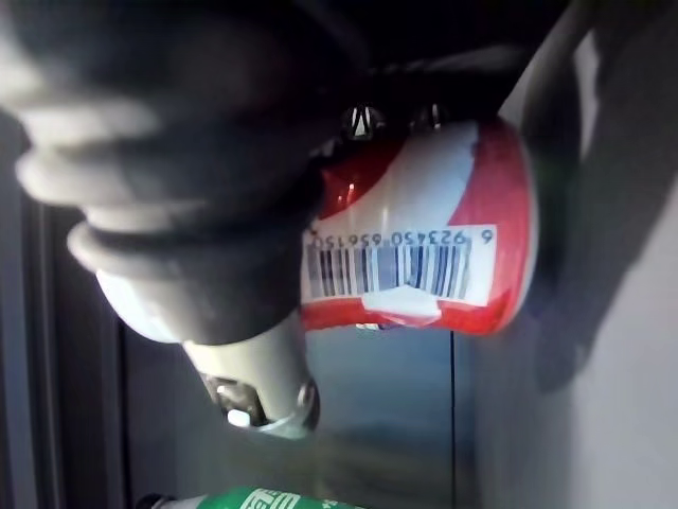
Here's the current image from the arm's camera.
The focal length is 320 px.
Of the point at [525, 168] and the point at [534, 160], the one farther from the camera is the point at [534, 160].
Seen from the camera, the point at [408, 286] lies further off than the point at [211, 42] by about 4.6 cm.
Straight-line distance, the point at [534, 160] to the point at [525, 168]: 3.8 cm.
